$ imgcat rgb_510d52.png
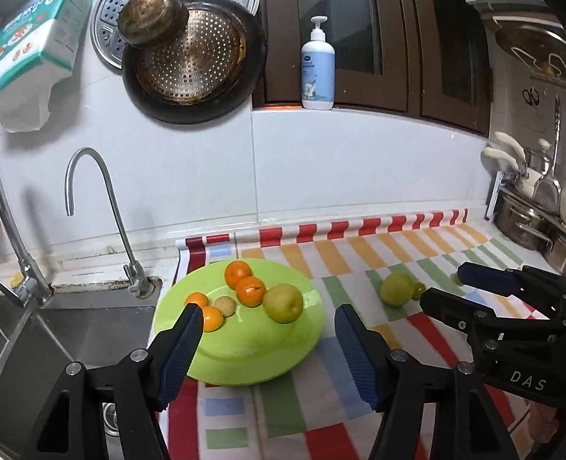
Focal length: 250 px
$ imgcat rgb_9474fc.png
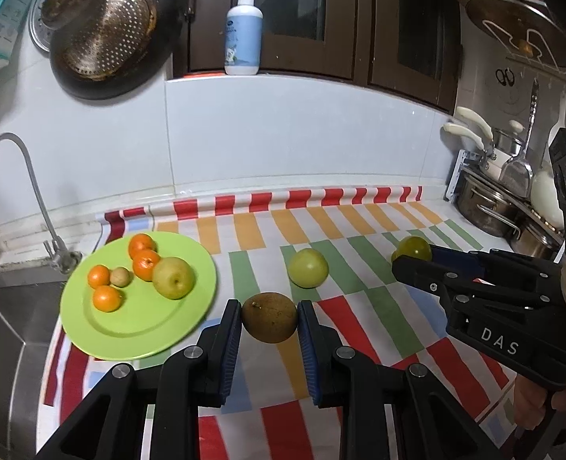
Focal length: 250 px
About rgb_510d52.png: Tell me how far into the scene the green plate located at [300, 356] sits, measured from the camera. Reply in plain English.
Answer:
The distance between the lens and the green plate located at [300, 356] is 9.3 in.
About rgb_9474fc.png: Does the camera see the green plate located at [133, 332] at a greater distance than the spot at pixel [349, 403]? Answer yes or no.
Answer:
Yes.
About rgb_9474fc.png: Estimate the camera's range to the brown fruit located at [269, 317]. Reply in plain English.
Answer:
The camera sees the brown fruit located at [269, 317] at a depth of 4.2 in.
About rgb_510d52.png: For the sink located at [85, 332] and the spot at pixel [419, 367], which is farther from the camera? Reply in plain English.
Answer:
Between the sink located at [85, 332] and the spot at pixel [419, 367], the object deeper in the scene is the sink located at [85, 332].
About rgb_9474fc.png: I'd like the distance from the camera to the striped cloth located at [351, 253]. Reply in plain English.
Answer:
The striped cloth located at [351, 253] has a depth from the camera of 14.8 in.
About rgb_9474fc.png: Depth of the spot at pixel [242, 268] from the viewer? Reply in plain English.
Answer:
The picture puts the spot at pixel [242, 268] at a depth of 12.9 in.
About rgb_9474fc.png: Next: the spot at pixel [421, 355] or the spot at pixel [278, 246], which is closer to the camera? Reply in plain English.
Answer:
Comparing how far the spot at pixel [421, 355] and the spot at pixel [278, 246] are from the camera, the nearer is the spot at pixel [421, 355].
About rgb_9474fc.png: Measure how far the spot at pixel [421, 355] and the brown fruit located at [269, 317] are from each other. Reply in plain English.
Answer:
From the spot at pixel [421, 355] to the brown fruit located at [269, 317] it is 9.0 in.
